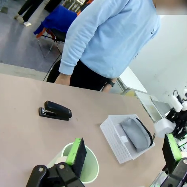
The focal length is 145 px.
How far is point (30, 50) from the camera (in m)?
1.849
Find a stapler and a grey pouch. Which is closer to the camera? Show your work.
Stapler: at (55, 111), depth ≈ 45.5 cm
Grey pouch: at (135, 133), depth ≈ 73.8 cm
Comparison: 45.5 < 73.8
Closer: stapler
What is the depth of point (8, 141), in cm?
29.9
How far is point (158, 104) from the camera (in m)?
2.065
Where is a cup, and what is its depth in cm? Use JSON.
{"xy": [88, 167], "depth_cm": 29.2}
